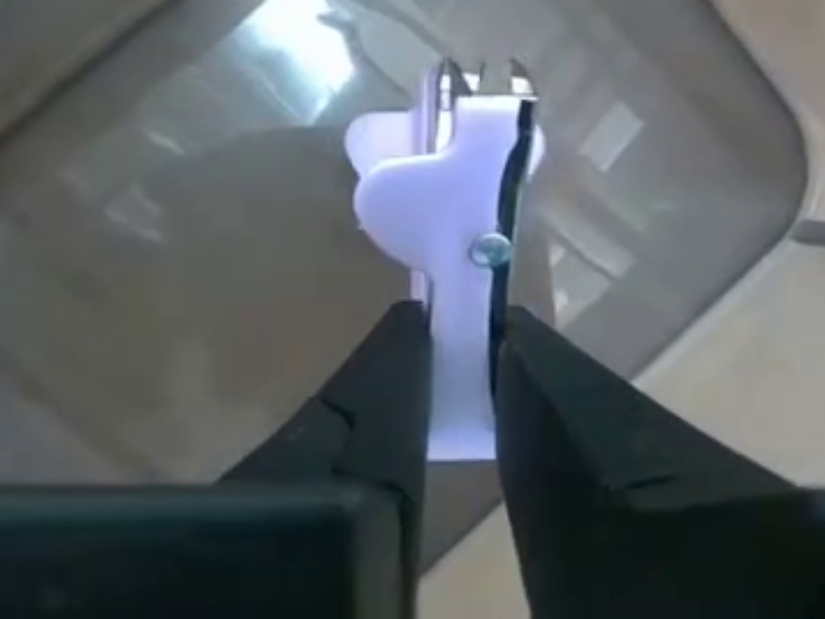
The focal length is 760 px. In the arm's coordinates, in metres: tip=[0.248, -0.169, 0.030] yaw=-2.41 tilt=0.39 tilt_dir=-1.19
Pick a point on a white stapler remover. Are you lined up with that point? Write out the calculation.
White stapler remover: at (434, 214)
Going straight down, the gripper lands at: (411, 299)
Offset right in the image ≈ -0.006 m, ignoring height (the point only appears right of the landing spot because of the viewpoint)
Offset up in the image ≈ 0.017 m
Image right, in the arm's axes = (cos(yaw), sin(yaw)) = (cos(-2.41), sin(-2.41)) = (-0.744, -0.668)
Image up, in the arm's axes = (-sin(yaw), cos(yaw)) = (0.668, -0.744)
Move = offset right * image right + offset up * image up = -0.006 * (-0.744, -0.668) + 0.017 * (0.668, -0.744) = (0.016, -0.009) m
Target = tip + move = (0.248, -0.169) + (0.016, -0.009) = (0.264, -0.178) m
Distance to move = sqrt(0.016^2 + (-0.009)^2) = 0.018 m
Lined up (within 0.02 m)? 0.018 < 0.02, so yes
